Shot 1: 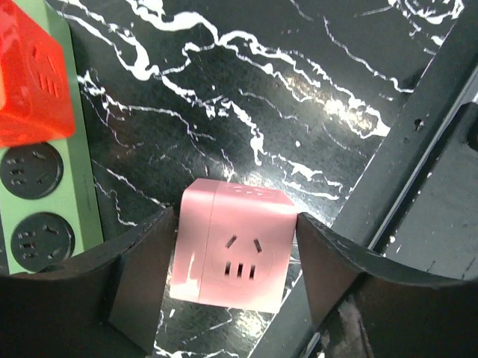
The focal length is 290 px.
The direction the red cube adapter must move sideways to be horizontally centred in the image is right.
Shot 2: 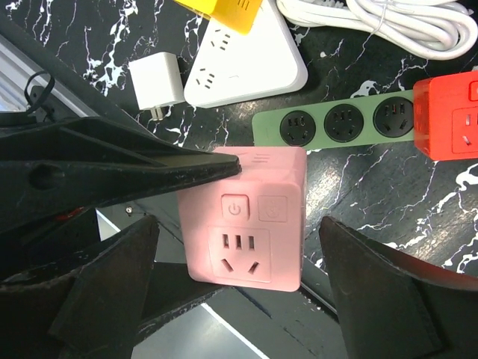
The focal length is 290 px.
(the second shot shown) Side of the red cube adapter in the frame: right.
